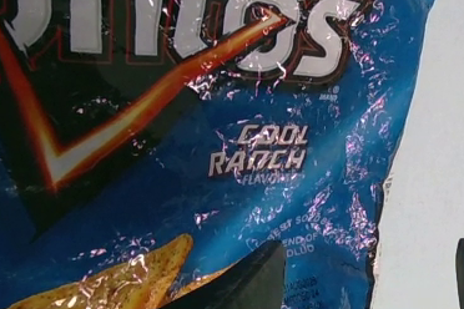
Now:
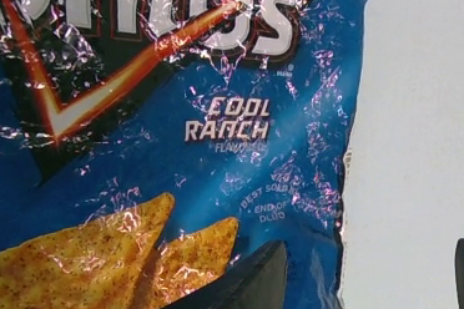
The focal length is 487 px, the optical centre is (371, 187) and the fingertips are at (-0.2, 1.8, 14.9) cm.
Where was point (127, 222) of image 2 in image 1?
[138, 271]
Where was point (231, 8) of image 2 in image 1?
[273, 22]
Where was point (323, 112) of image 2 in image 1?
[367, 137]
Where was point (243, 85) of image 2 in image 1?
[280, 111]
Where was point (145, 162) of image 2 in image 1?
[160, 203]
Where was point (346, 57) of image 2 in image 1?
[399, 77]
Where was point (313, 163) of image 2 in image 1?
[350, 191]
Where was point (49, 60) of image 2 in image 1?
[47, 93]
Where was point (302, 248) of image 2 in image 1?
[331, 287]
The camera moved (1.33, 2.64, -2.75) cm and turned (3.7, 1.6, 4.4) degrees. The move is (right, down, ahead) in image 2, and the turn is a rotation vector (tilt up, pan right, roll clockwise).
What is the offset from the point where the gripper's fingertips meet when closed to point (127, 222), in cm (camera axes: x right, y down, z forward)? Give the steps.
Match in image 1: (138, 271)
Lens distortion: small
Without the rotation = (138, 271) rotated by (-3.7, -1.6, -4.4) degrees = (126, 324)
Shift in y = 324 - 222 = 102 px
Pixels from centre = 324 - 187 = 137 px
Depth = (focal length * move down - pixels from centre * move ahead) / shift = (487 * 2.64 - 137 * (-2.75)) / 102 = (1285.68 - (-376.75)) / 102 = 1662.43 / 102 = 16.3 cm
Right of the camera = (x - centre x) * depth / focal length = (127 - 371) * 16.3 / 487 = -8.2 cm
Down from the camera = (y - centre y) * depth / focal length = (222 - 187) * 16.3 / 487 = 1.2 cm
From the fingertips = (right, down, depth) - fingertips = (-8.2, 1.2, 16.3) - (-0.2, 1.8, 14.9) = (-8.0, -0.6, 1.4) cm
Is that point where the fingertips would close? no
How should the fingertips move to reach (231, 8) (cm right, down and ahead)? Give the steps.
Match in image 1: (273, 22)
Lens distortion: small
Without the rotation = (273, 22) rotated by (-3.7, -1.6, -4.4) degrees = (250, 64)
Shift in y = 64 - 8 = 56 px
Pixels from centre = 64 - 187 = -123 px
Depth = (focal length * move down - pixels from centre * move ahead) / shift = (487 * 2.64 - (-123) * (-2.75)) / 56 = (1285.68 - 338.25) / 56 = 947.43 / 56 = 16.9 cm
Right of the camera = (x - centre x) * depth / focal length = (231 - 371) * 16.9 / 487 = -4.9 cm
Down from the camera = (y - centre y) * depth / focal length = (8 - 187) * 16.9 / 487 = -6.2 cm
From the fingertips = (right, down, depth) - fingertips = (-4.9, -6.2, 16.9) - (-0.2, 1.8, 14.9) = (-4.7, -8.0, 2.0) cm
Is that point where the fingertips would close? no
